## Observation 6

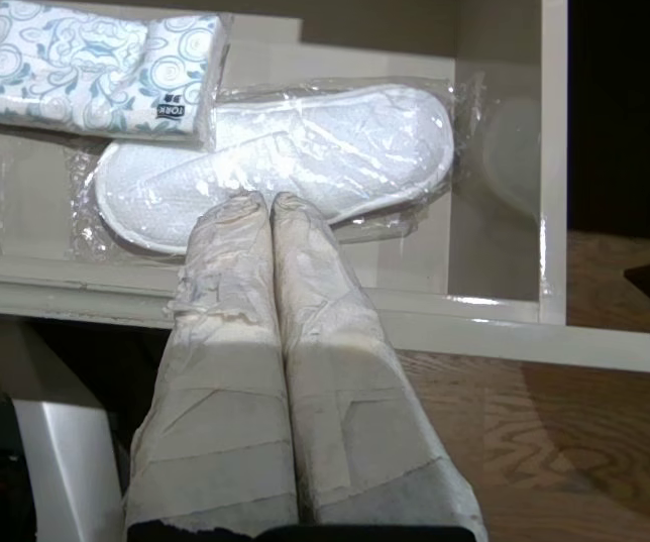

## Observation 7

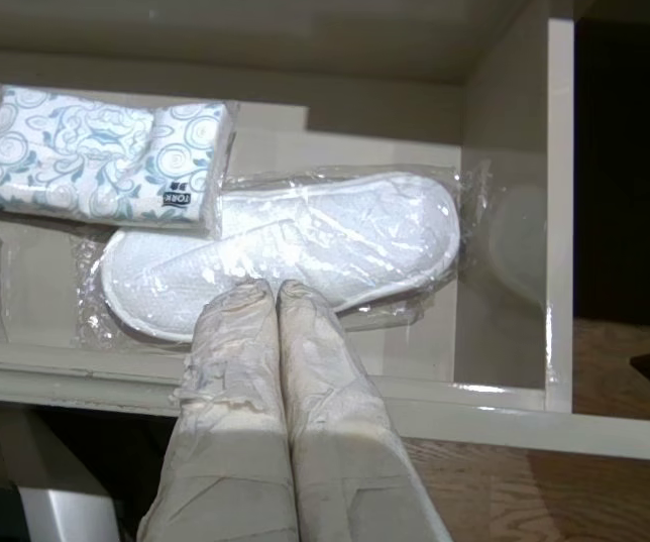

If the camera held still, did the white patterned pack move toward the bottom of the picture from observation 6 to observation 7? Yes.
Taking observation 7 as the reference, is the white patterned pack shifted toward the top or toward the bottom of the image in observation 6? Toward the top.
